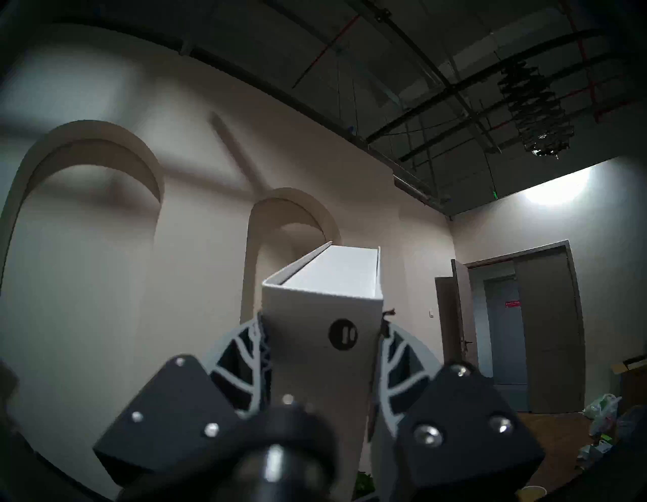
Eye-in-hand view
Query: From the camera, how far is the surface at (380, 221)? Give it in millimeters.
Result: Around 2410 millimeters.
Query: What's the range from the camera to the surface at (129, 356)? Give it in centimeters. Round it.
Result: Around 110 centimeters.
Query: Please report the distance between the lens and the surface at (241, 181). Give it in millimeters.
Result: Around 1561 millimeters.
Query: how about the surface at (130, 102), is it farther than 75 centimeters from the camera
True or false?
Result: True.
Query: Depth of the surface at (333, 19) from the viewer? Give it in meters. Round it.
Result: Around 2.68 meters.
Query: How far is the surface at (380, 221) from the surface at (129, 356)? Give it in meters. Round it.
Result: Around 2.20 meters.
